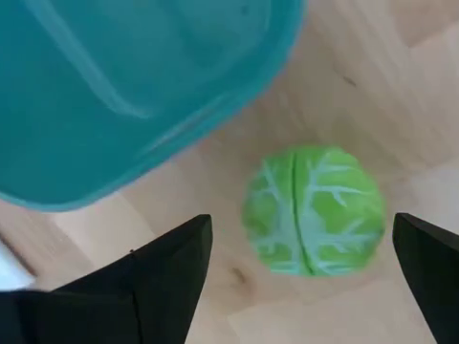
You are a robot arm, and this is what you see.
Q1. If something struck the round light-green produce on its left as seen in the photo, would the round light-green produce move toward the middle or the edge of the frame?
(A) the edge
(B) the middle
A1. (A) the edge

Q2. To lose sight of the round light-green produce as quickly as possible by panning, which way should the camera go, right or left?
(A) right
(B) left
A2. (B) left

